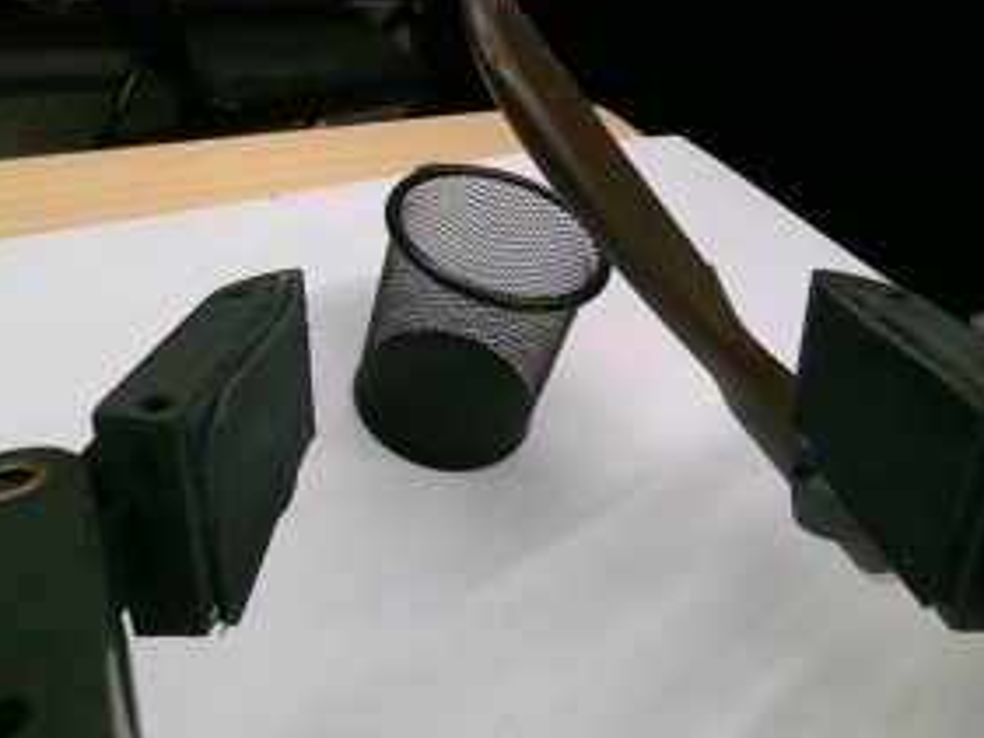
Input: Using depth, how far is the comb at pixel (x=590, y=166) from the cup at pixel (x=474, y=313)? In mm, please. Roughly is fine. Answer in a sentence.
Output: Going straight from the comb to the cup covers 133 mm.
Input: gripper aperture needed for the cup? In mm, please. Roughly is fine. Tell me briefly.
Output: The width of the cup is 73 mm.
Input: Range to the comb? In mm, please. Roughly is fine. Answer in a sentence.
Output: Relative to the camera, the comb sits at a depth of 143 mm.
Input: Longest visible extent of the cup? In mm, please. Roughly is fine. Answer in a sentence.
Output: The true length of the cup, not its pixel size, is 129 mm.
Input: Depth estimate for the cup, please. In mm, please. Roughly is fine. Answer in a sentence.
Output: The camera's distance to the cup comes out to 270 mm.
